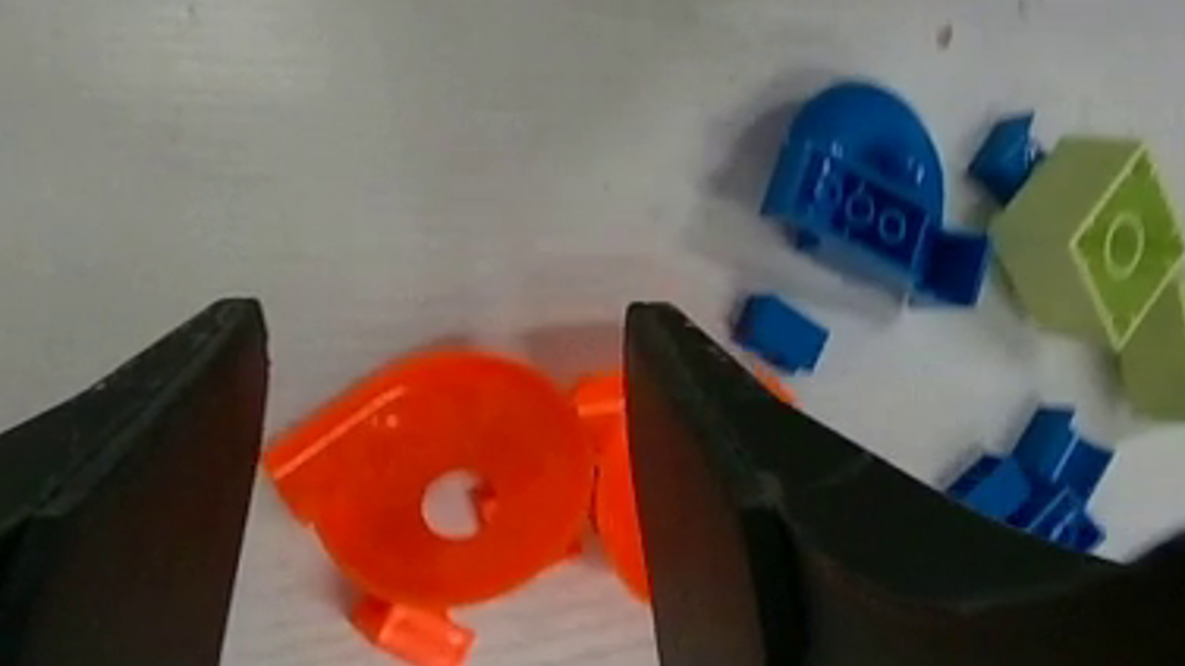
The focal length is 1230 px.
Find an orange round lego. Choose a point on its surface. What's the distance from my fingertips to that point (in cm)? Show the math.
Where the fingertips would meet: at (461, 327), depth ≈ 14.9 cm
Orange round lego: at (444, 413), depth ≈ 21.6 cm
Forward = object depth − fingertip depth = 21.6 − 14.9 = 6.7 cm
Right of the fingertips ≈ -0.6 cm
Down from the fingertips ≈ 2.2 cm
Straight-line distance = √(forward² + right² + down²) = √(6.7² + (-0.6)² + 2.2²) = 7.1 cm
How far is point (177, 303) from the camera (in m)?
0.209
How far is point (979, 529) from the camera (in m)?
0.079
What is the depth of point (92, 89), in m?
0.207
